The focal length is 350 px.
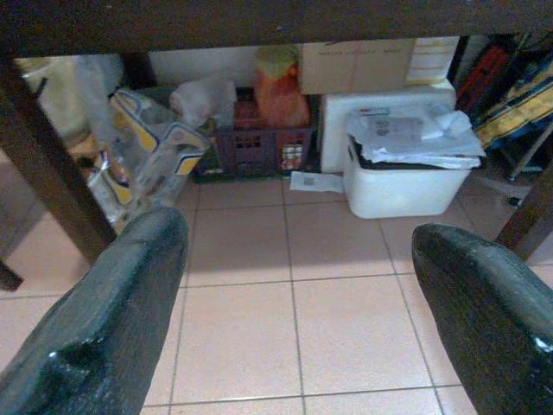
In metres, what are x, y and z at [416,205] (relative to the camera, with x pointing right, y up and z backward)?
(0.389, 0.007, -0.998)

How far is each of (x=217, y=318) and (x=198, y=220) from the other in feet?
1.056

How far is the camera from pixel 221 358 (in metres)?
0.792

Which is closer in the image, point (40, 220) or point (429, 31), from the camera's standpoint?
point (429, 31)

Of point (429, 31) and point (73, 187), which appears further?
point (73, 187)

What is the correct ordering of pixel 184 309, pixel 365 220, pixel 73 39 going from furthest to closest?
1. pixel 365 220
2. pixel 184 309
3. pixel 73 39

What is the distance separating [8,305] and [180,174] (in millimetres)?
547

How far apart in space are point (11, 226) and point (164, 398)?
0.749 meters

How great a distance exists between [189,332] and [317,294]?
0.323 meters

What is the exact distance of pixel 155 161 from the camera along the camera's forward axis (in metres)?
0.909

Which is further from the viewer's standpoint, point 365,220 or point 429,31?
point 365,220

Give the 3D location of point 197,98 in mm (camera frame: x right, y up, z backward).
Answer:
(-238, 320, -1022)

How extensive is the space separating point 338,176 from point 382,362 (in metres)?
0.582

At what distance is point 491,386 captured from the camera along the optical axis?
6.9 cm

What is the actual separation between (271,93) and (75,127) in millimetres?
630

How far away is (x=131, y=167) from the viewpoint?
0.945 metres

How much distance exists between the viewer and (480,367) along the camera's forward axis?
0.234ft

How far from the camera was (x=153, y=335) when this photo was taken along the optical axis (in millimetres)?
76

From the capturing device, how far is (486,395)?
2.76 inches

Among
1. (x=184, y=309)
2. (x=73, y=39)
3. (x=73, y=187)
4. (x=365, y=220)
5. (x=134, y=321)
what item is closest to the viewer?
(x=134, y=321)

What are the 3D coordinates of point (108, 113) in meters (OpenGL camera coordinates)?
(-0.461, 0.254, -0.945)

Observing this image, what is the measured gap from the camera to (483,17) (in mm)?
448

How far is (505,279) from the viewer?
66 millimetres
